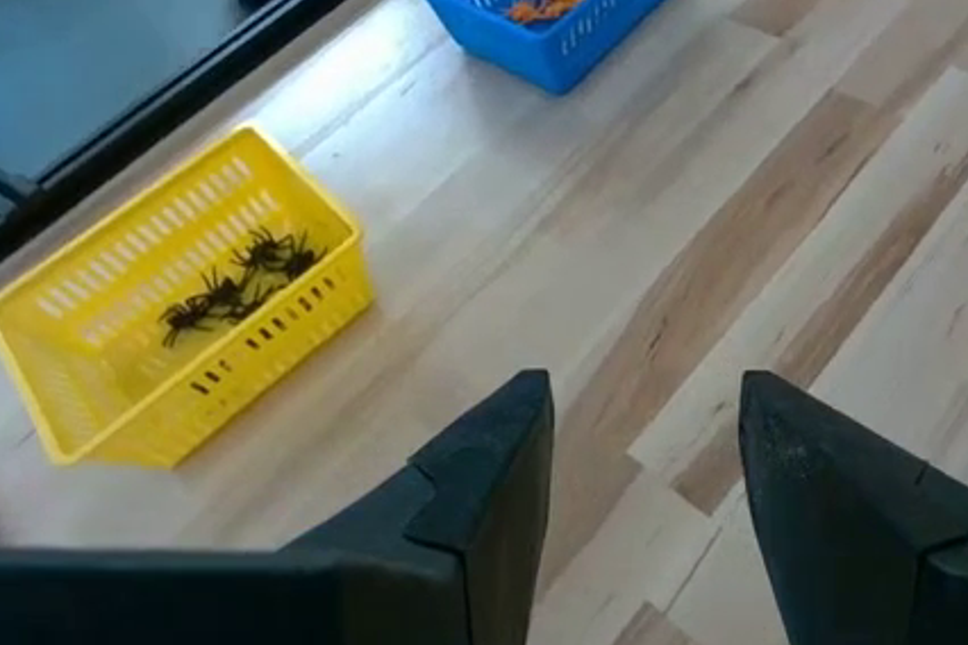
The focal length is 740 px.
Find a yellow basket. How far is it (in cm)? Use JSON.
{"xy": [144, 412], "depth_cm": 30.1}
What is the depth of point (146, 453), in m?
0.321
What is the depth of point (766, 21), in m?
0.442
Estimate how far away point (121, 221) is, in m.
0.358
